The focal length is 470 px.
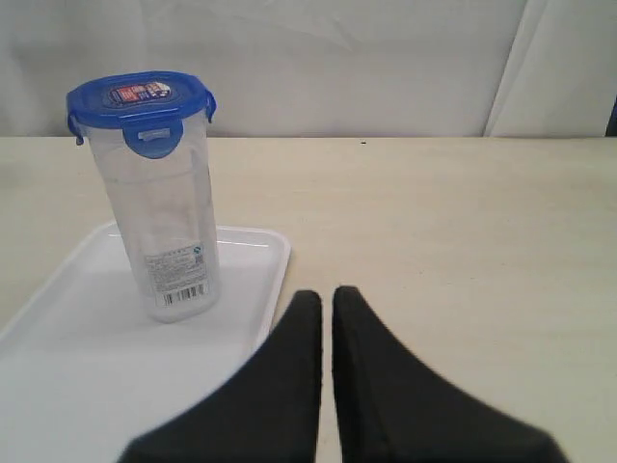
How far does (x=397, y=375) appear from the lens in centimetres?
7.4

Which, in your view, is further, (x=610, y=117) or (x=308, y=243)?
(x=610, y=117)

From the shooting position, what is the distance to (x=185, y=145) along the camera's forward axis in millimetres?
301

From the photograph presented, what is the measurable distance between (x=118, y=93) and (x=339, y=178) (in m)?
0.334

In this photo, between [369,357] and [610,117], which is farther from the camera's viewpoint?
[610,117]

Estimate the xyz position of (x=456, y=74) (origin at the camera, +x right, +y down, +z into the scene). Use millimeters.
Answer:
(210, -194, 676)

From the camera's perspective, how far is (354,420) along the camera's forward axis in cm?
7.5

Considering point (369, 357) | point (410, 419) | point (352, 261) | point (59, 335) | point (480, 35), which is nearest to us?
point (410, 419)

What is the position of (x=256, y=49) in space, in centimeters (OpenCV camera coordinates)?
(-6.9, -22.3, 65.3)

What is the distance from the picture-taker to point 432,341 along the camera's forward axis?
14.57 inches

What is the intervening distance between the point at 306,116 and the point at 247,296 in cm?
37.1

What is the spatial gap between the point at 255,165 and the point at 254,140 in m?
0.083

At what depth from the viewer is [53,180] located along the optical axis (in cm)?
57.6

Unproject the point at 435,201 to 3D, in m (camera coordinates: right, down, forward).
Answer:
(0.149, -0.013, 0.555)

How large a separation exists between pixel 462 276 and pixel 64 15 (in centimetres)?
58.4

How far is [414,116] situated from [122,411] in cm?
55.4

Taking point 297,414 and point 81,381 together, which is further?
point 81,381

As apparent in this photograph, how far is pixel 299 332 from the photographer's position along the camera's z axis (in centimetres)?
9.1

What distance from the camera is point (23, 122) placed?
703 mm

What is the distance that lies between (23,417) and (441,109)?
617mm

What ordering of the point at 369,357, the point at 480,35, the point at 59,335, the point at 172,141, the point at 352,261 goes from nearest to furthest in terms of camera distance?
the point at 369,357
the point at 172,141
the point at 59,335
the point at 352,261
the point at 480,35

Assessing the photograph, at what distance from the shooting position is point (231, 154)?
0.654m

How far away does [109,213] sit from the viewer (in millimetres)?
516
